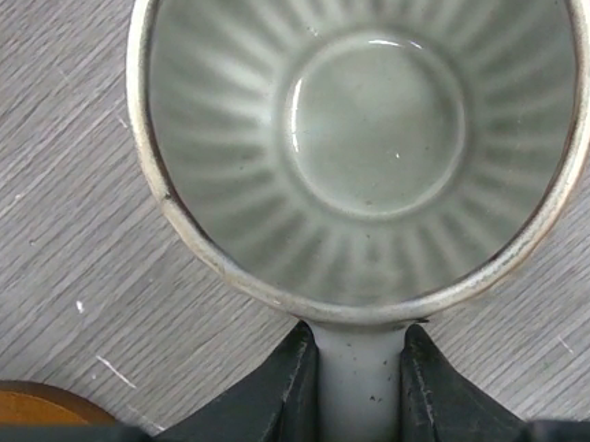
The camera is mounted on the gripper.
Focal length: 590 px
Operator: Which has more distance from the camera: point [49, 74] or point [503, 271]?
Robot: Point [49, 74].
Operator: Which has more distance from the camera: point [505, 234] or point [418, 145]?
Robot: Point [418, 145].
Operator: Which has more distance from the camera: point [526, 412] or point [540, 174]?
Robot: Point [526, 412].
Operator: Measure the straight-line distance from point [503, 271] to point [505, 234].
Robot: Roughly 1.1 cm.
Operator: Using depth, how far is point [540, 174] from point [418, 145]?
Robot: Roughly 3.8 cm.
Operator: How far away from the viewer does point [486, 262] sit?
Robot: Roughly 10.6 cm.
